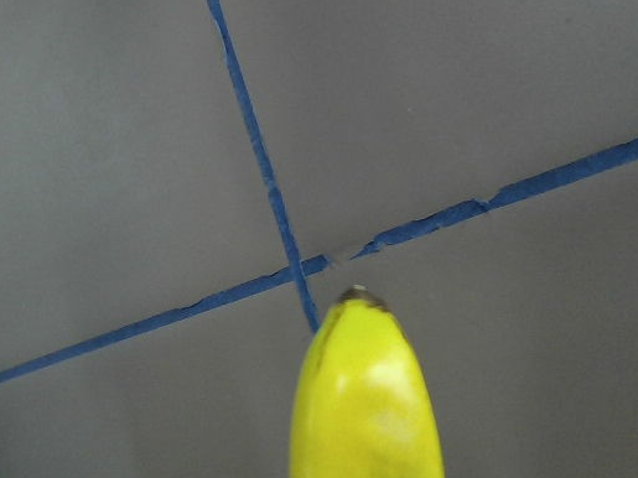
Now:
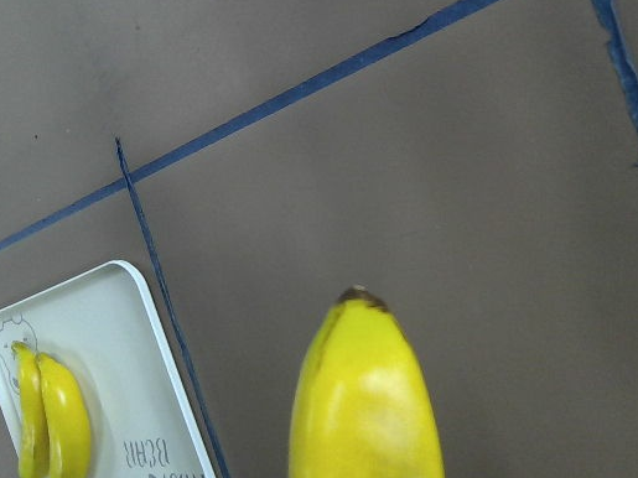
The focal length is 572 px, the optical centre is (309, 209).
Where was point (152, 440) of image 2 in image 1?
out of view
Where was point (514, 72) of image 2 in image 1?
[258, 352]
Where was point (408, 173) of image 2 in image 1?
[187, 421]
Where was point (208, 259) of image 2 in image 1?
[32, 473]
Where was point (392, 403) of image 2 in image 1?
moved
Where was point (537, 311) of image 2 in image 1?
out of view
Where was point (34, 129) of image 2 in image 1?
out of view
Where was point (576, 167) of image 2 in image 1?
hidden
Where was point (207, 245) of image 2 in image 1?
[31, 460]
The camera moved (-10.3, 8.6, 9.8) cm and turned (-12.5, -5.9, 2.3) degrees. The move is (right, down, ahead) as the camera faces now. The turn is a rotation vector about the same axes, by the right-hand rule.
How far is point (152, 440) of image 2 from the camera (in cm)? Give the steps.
Match in image 1: out of view, so can't triangulate
Depth by eye ≈ 57.8 cm
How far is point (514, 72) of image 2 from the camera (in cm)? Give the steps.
Match in image 1: (258, 352)
Lens distortion: small
With the camera's turn undone = (258, 352) rotated by (12.5, 5.9, -2.3) degrees = (321, 225)
Disparity in x = 321 − 514 = -193 px
Pixels from centre = 321 − 309 = 12 px
Depth = (focal length × move right − pixels from centre × move ahead) ÷ disparity = (572 × (-10.3) − 12 × 9.8) ÷ (-193) = (-5891.6 − 117.6) ÷ (-193) = -6009.2 ÷ (-193) = 31.1 cm
